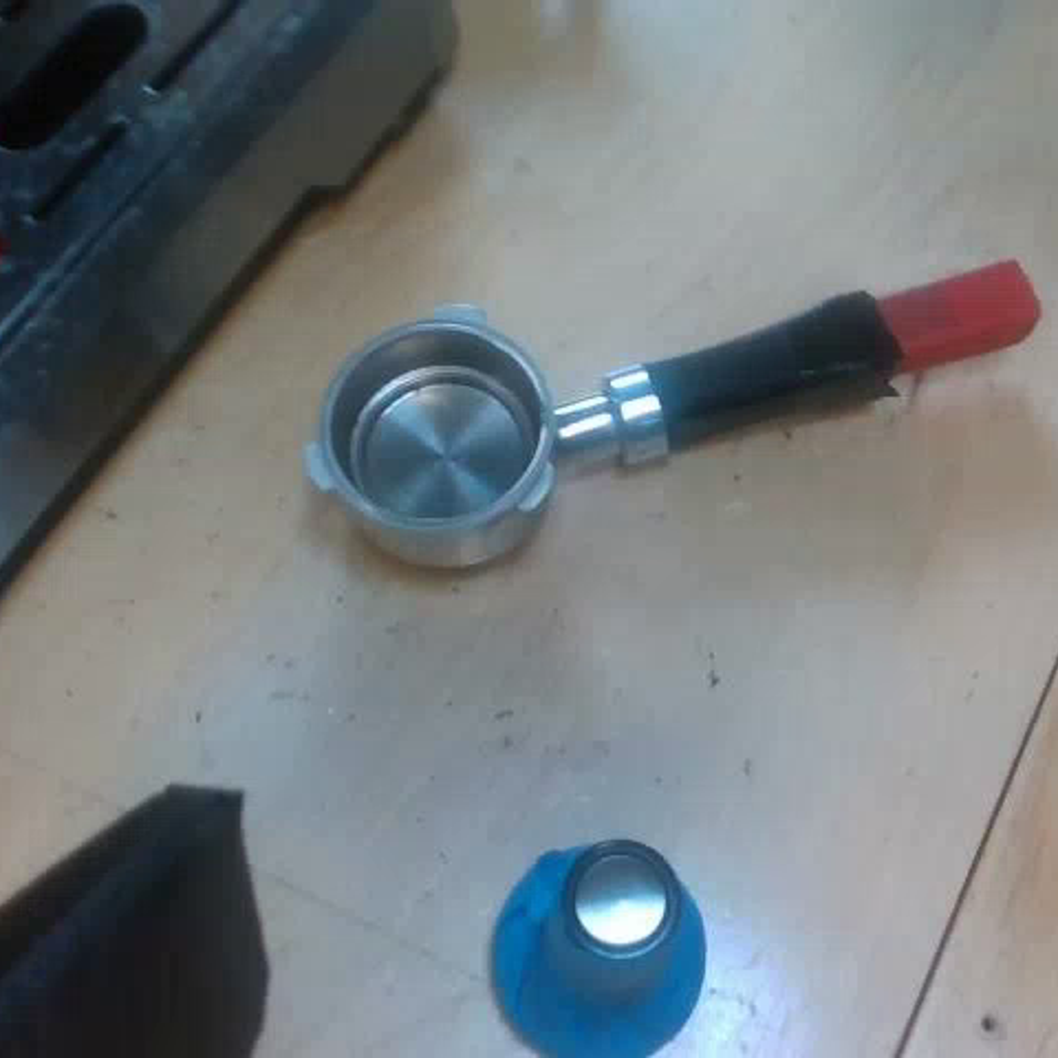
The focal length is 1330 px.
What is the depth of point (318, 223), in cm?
40.6
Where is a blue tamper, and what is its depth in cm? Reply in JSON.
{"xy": [598, 948], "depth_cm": 26.1}
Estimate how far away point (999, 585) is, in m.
0.380
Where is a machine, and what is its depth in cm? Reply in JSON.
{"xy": [117, 199], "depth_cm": 33.6}
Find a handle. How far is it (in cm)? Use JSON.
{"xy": [746, 375], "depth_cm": 37.2}
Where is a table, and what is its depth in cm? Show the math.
Pixel: (823, 706)
Endpoints: (238, 308), (1055, 650)
Size in the image = √((1055 − 238)² + (650 − 308)²) = 886 px
Actual size ≈ 25.3 cm
Distance from the camera = focal length × actual size / size in the image = 1330 × 25.3 / 886 = 38.0 cm
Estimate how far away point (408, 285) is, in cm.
40.1
